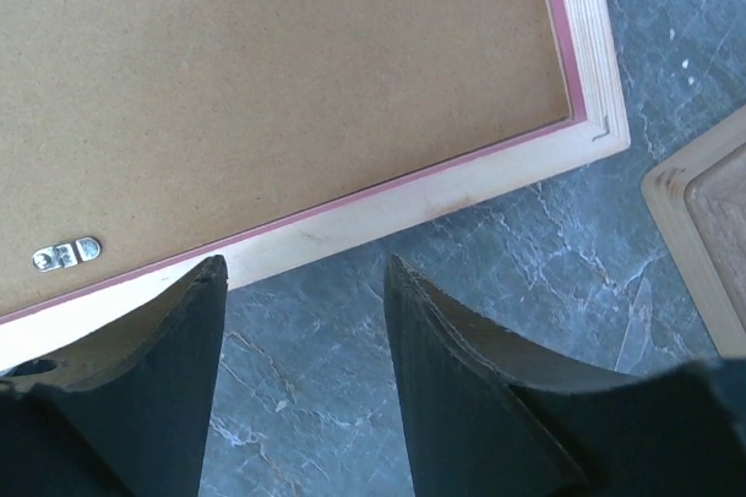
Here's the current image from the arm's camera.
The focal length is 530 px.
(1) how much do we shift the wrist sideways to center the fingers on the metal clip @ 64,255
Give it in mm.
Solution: From here, 81 mm to the left.
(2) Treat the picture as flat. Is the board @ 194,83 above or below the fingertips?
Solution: The board @ 194,83 appears above the fingertips in the picture.
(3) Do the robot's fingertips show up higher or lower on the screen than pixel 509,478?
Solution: The robot's fingertips are higher in the photo.
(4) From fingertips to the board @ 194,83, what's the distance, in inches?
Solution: approx 2.8 in
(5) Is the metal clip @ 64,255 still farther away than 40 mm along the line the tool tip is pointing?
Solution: No
